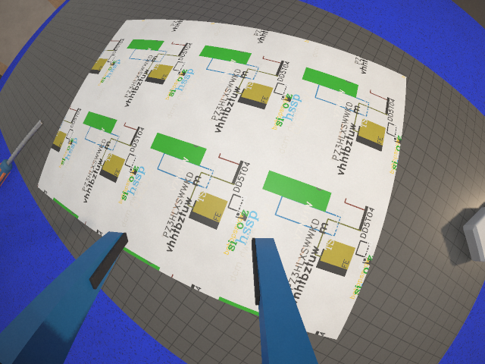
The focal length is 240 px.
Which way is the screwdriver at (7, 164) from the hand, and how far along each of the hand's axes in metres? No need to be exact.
0.26 m to the left / 0.01 m up / 0.10 m forward.
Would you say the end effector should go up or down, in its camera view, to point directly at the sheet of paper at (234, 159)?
Up.
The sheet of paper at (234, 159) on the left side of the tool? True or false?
False.
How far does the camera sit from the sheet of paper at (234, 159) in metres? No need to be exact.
0.16 m.
